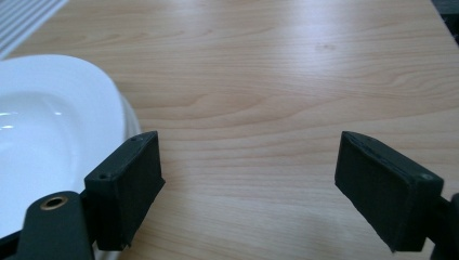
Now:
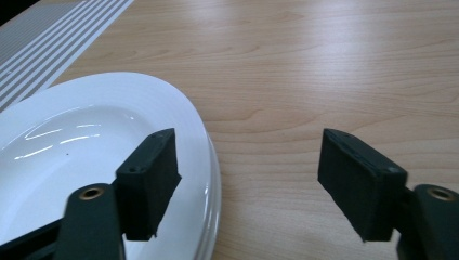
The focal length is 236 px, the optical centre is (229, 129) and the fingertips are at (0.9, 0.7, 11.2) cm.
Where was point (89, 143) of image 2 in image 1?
[7, 134]
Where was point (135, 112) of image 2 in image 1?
[65, 100]
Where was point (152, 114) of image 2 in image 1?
[80, 104]
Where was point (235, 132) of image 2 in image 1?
[177, 118]
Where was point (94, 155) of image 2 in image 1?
[15, 147]
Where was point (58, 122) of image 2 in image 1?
out of view
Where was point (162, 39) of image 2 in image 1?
[114, 23]
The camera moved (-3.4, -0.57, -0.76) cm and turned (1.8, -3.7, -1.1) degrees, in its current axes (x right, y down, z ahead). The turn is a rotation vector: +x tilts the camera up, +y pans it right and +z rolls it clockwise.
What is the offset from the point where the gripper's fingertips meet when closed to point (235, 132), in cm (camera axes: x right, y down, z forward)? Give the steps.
In image 1: (177, 118)
Lens distortion: small
Corrected for the turn = (177, 118) rotated by (-1.8, 3.7, 1.1) degrees = (193, 125)
Parallax in x = 193 - 235 = -42 px
Pixels from centre = 193 - 229 = -36 px
Depth = (focal length * move right - pixels from centre * move ahead) / parallax = (236 * (-3.4) - (-36) * (-0.76)) / (-42) = (-802.4 - 27.36) / (-42) = -829.76 / (-42) = 19.8 cm
Right of the camera = (x - centre x) * depth / focal length = (235 - 229) * 19.8 / 236 = 0.5 cm
Down from the camera = (y - centre y) * depth / focal length = (132 - 129) * 19.8 / 236 = 0.3 cm
Offset = (right, down, depth) - fingertips = (0.5, 0.3, 19.8) - (0.9, 0.7, 11.2) = (-0.4, -0.4, 8.6) cm
Between the fingers? no
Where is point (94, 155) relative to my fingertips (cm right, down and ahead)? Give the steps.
In image 1: (15, 147)
Lens distortion: small
Corrected for the turn = (15, 147) rotated by (-1.8, 3.7, 1.1) degrees = (40, 150)
Parallax in x = 40 - 94 = -54 px
Pixels from centre = 40 - 229 = -189 px
Depth = (focal length * move right - pixels from centre * move ahead) / parallax = (236 * (-3.4) - (-189) * (-0.76)) / (-54) = (-802.4 - 143.64) / (-54) = -946.04 / (-54) = 17.5 cm
Right of the camera = (x - centre x) * depth / focal length = (94 - 229) * 17.5 / 236 = -10.0 cm
Down from the camera = (y - centre y) * depth / focal length = (155 - 129) * 17.5 / 236 = 1.9 cm
Offset = (right, down, depth) - fingertips = (-10.0, 1.9, 17.5) - (0.9, 0.7, 11.2) = (-10.9, 1.2, 6.3) cm
Between the fingers? no
